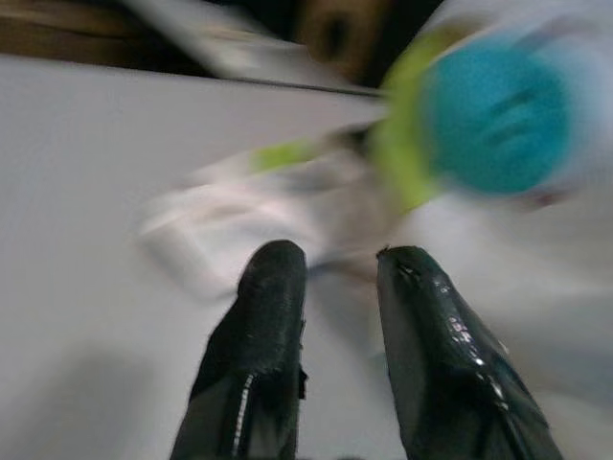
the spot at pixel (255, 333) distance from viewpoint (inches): 2.5
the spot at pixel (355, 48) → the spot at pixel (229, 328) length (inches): 38.2
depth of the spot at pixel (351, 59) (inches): 36.6
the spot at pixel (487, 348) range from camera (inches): 2.4
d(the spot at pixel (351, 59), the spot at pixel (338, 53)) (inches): 1.3
